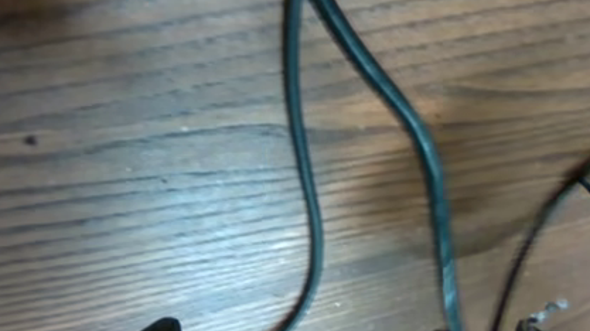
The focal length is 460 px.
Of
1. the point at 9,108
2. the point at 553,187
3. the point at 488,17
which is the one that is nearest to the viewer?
the point at 9,108

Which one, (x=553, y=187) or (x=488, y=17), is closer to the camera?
(x=488, y=17)

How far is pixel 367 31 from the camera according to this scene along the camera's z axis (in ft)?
0.437

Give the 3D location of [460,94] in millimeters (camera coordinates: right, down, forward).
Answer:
(58, -25, 155)

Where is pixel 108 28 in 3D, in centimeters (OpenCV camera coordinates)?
(-4.3, -3.2, 11.5)

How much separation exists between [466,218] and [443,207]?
0.017 m

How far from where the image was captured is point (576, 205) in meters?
0.212

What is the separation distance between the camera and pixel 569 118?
177 millimetres

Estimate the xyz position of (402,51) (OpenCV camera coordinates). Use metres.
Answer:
(0.033, -0.035, 0.140)

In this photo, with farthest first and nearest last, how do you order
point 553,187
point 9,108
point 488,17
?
point 553,187
point 488,17
point 9,108

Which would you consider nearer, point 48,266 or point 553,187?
point 48,266

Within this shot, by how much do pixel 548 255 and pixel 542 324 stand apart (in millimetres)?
71

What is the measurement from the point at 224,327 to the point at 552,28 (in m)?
0.164

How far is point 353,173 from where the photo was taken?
0.524ft

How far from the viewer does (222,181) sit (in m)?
0.147

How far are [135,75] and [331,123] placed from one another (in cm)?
5.8

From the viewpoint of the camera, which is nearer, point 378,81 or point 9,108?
point 9,108

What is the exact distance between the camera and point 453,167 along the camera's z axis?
6.80 inches

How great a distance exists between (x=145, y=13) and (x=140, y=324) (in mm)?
109

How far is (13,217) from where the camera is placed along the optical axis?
13.4 cm

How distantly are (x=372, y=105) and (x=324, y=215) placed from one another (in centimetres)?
4.5

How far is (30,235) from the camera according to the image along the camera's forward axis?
13.8cm

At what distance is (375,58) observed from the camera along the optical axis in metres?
0.139
